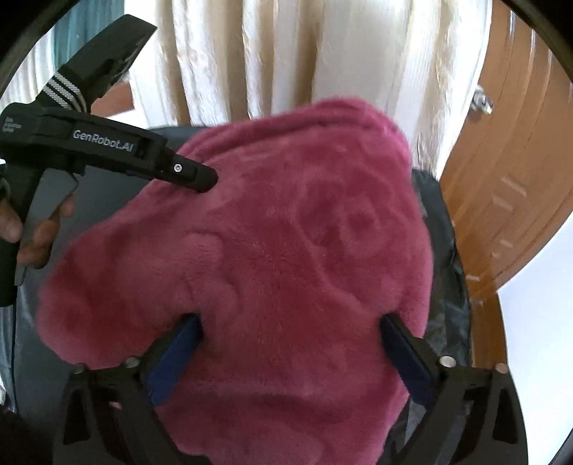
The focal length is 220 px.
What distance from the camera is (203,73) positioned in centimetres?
34.2

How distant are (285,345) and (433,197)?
35.7 cm

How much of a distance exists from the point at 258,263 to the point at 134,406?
93 millimetres

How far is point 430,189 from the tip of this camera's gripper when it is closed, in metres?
0.36

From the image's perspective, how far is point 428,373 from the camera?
0.06 m

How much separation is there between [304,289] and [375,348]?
0.05 metres

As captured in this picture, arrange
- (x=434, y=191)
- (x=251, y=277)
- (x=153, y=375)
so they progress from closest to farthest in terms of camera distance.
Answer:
(x=153, y=375)
(x=251, y=277)
(x=434, y=191)

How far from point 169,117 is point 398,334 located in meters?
0.60

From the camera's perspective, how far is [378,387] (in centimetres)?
9.5

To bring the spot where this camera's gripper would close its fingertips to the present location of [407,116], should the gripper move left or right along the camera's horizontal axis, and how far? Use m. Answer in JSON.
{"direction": "right", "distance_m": 0.287}

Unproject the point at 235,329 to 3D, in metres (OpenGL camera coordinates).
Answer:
(-0.028, -0.042, -0.109)

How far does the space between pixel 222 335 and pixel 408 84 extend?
22.74 inches

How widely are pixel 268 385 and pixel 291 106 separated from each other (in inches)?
23.55

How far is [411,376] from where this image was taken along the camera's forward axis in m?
0.07

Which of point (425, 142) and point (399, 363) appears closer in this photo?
point (399, 363)

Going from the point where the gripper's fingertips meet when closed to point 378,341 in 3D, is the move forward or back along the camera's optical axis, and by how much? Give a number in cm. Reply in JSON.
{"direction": "back", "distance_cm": 2.5}

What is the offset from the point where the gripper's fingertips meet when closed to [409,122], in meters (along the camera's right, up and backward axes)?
(0.297, 0.347, -0.292)

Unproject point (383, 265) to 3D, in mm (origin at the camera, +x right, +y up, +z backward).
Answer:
(55, -10, -119)

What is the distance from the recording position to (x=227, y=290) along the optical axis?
0.379 ft

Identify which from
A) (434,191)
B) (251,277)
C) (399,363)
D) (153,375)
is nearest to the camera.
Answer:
(153,375)

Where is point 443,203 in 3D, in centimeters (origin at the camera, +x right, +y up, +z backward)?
(27.1, 7.9, -31.2)

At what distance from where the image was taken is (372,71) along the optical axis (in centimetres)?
36.1

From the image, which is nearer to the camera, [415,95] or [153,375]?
[153,375]

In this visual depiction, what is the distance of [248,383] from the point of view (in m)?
0.10

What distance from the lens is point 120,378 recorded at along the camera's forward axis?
0.05m

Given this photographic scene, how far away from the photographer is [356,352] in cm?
10.2
